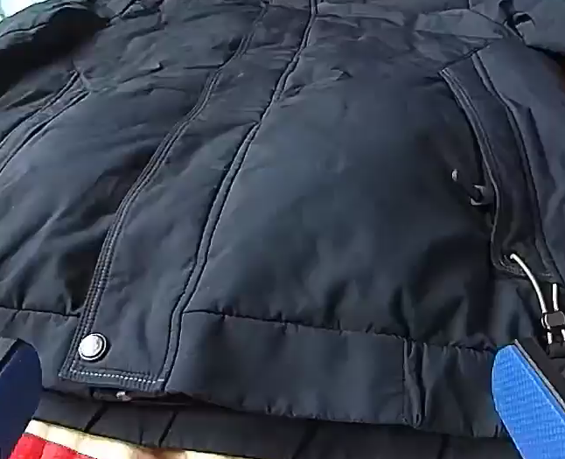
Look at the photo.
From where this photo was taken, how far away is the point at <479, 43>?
about 41.9cm
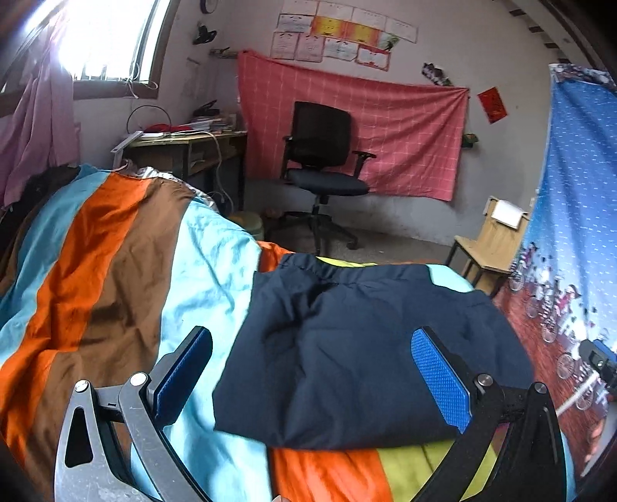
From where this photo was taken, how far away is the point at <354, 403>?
about 21.9cm
